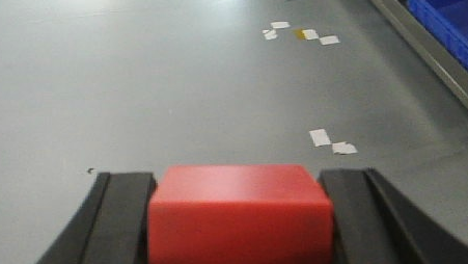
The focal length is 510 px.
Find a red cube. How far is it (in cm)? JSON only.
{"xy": [240, 234], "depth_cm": 9.2}
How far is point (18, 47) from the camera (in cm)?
199.5
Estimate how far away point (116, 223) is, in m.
0.09
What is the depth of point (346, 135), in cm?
153.9
